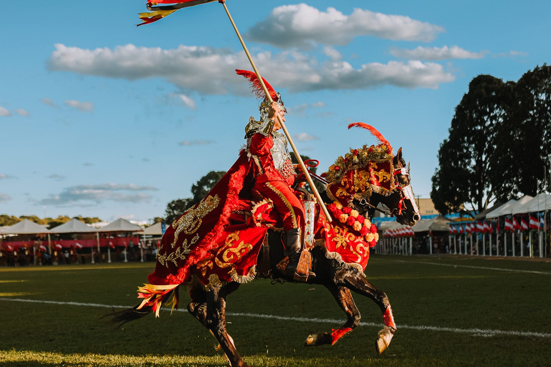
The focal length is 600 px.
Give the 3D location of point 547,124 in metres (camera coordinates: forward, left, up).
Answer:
(47.39, -21.76, 4.76)

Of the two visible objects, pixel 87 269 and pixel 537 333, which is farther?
pixel 87 269

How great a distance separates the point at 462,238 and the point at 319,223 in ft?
144

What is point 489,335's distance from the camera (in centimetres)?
771

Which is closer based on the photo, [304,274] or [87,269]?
[304,274]

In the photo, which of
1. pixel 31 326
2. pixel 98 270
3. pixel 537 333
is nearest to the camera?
pixel 537 333

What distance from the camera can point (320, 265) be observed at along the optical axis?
6.49 m

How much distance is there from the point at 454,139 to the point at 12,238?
48.5 metres

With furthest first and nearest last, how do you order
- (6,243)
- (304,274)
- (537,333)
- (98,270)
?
(6,243) → (98,270) → (537,333) → (304,274)

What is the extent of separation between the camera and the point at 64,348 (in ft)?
27.2

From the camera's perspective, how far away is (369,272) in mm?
23655

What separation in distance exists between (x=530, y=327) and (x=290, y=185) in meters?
4.04

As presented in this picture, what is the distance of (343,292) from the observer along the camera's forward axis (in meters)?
6.81

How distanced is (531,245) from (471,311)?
24322 mm

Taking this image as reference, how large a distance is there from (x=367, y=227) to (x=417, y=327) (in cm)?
276

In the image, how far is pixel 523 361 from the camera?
6137 mm

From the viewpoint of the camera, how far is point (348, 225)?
664cm

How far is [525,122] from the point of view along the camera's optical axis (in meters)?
48.0

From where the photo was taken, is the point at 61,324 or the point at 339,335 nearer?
the point at 339,335

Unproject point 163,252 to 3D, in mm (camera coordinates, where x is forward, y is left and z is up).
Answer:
(6754, 1257, -776)

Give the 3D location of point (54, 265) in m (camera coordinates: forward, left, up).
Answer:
(48.47, 17.83, -6.65)

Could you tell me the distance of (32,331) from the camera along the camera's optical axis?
1002cm

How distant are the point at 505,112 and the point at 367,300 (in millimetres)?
43816
